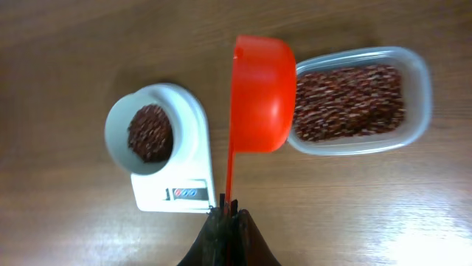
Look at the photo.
Please work out how wide the scale at (172, 183) is.
Approximately 15.0 centimeters.

Give me the depth of the scale at (172, 183).
Approximately 41.5 centimeters.

What's the range from the camera to the bowl at (400, 58)?
Approximately 26.1 centimeters.

The scale at (172, 183) and the bowl at (400, 58): distance?
Approximately 37.0 centimeters.

